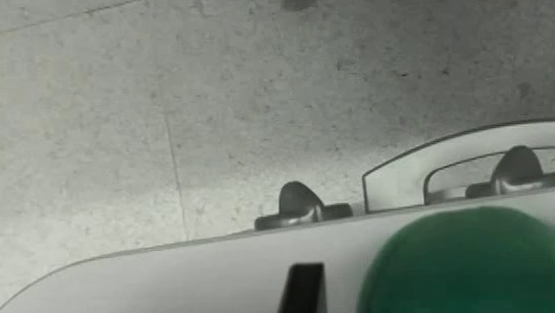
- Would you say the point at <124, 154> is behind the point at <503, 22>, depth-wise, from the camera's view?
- Yes.
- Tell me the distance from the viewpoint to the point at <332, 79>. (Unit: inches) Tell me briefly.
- 26.7 in.
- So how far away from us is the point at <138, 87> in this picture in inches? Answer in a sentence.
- The depth is 29.1 in.
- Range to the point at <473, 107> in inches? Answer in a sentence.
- It's roughly 25.0 in from the lens.
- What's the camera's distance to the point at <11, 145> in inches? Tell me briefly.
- 30.9 in.
